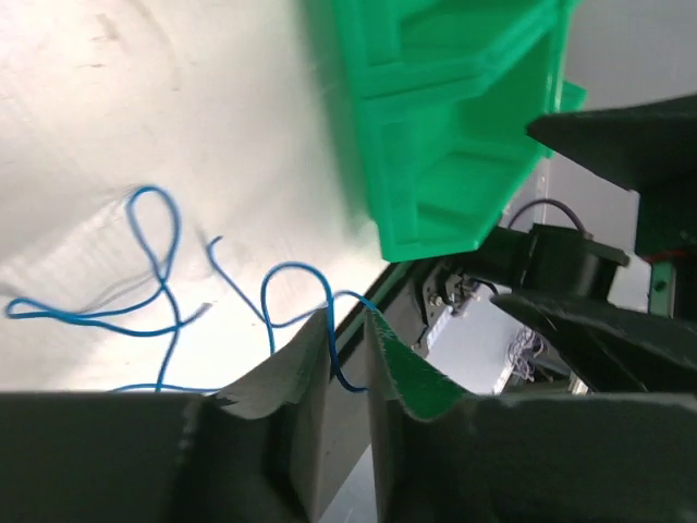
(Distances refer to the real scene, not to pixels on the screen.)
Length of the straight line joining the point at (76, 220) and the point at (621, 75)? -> About 0.652 m
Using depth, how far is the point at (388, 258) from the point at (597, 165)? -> About 0.144 m
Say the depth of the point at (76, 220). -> About 0.165 m
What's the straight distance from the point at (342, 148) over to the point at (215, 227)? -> About 0.106 m
